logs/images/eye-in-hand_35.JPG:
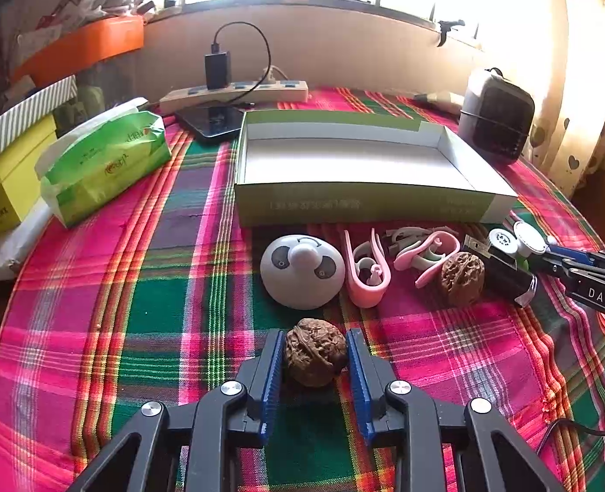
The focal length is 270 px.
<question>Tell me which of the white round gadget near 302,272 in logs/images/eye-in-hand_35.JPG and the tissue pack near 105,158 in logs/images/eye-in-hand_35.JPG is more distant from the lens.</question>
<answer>tissue pack</answer>
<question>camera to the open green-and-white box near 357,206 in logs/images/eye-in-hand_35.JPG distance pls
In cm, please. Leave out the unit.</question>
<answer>17.8</answer>
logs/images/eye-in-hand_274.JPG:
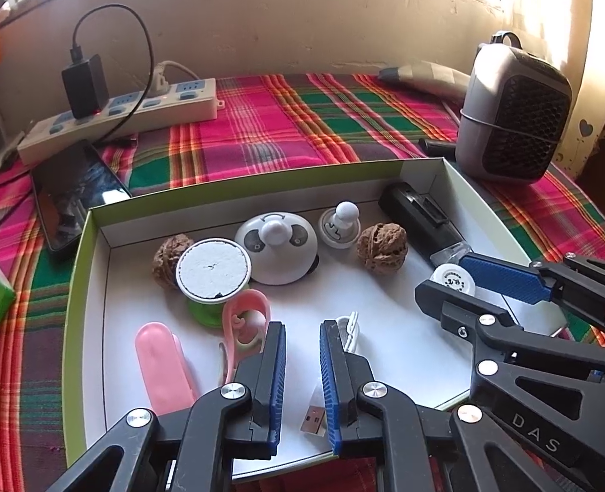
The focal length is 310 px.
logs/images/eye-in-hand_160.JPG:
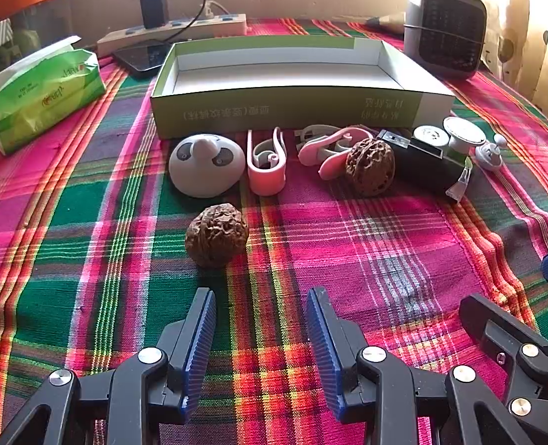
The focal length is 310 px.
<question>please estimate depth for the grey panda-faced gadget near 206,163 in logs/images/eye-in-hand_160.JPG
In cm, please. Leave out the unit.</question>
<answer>16.4</answer>
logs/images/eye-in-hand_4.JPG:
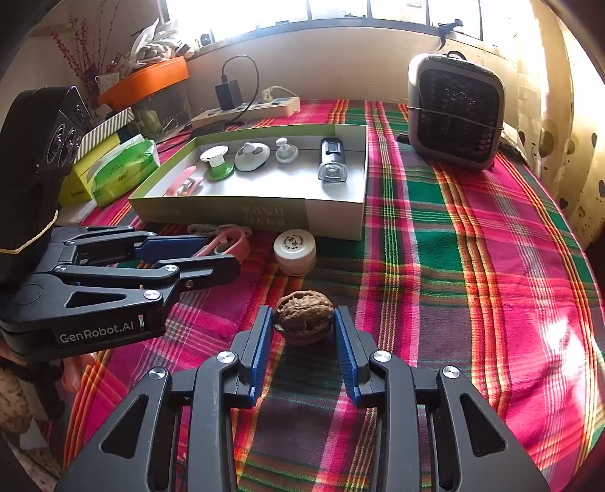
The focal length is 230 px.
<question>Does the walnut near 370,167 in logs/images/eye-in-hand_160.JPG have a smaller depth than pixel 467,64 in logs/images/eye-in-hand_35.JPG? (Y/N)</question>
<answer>Y.</answer>
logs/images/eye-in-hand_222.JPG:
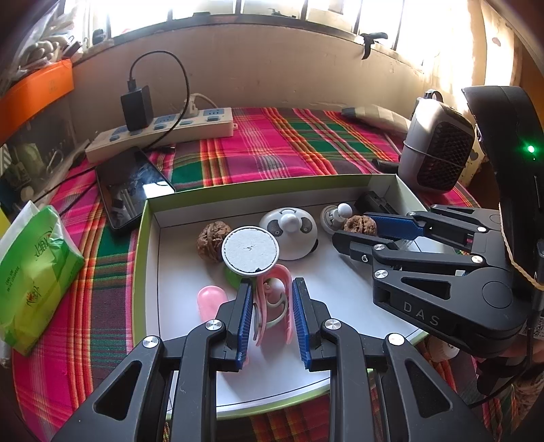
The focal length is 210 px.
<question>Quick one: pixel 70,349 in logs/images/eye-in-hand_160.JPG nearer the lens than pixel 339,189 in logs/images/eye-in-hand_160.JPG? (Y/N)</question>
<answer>Y.</answer>
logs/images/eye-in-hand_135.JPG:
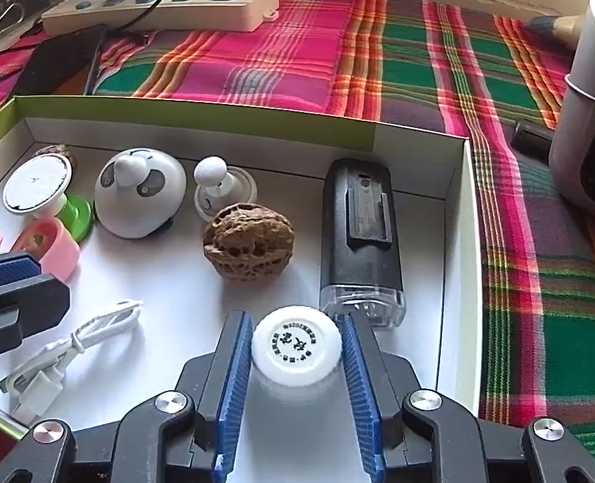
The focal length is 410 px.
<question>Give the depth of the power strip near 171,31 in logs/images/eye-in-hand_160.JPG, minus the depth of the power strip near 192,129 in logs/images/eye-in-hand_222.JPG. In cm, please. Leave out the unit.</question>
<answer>13.8</answer>
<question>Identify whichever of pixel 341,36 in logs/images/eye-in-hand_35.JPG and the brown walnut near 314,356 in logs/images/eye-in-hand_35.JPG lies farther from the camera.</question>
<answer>pixel 341,36 in logs/images/eye-in-hand_35.JPG</answer>
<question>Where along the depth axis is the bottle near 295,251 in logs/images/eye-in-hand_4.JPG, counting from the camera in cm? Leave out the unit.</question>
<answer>14.3</answer>
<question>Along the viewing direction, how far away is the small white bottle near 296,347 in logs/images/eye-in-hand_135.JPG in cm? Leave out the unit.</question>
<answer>11.0</answer>
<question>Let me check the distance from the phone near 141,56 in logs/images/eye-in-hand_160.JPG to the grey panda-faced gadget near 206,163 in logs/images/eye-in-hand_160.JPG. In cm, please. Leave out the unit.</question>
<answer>28.1</answer>
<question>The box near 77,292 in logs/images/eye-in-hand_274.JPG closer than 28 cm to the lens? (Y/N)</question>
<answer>Y.</answer>
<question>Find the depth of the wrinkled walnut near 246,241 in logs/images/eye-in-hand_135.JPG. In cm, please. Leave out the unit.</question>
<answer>13.4</answer>
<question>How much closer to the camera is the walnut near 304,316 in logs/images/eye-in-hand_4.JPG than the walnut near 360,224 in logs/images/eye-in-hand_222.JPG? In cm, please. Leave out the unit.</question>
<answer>4.3</answer>
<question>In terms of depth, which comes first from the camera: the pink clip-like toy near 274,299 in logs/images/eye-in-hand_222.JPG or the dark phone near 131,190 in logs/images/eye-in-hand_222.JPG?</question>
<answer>pink clip-like toy</answer>
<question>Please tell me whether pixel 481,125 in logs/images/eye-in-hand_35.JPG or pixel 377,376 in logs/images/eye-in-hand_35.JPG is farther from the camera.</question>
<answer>pixel 481,125 in logs/images/eye-in-hand_35.JPG</answer>
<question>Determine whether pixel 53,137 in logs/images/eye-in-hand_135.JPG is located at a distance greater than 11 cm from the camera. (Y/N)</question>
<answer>Y.</answer>
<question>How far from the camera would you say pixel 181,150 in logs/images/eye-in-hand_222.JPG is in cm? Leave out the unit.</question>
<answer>25.0</answer>
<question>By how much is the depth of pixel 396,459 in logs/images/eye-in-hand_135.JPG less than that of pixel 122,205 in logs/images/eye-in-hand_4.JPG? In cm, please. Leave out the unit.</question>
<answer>20.2</answer>
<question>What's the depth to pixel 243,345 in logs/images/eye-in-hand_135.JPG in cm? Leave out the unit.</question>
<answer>10.4</answer>
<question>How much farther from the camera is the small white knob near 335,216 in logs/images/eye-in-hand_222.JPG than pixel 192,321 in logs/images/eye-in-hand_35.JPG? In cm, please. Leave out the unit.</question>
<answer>2.9</answer>
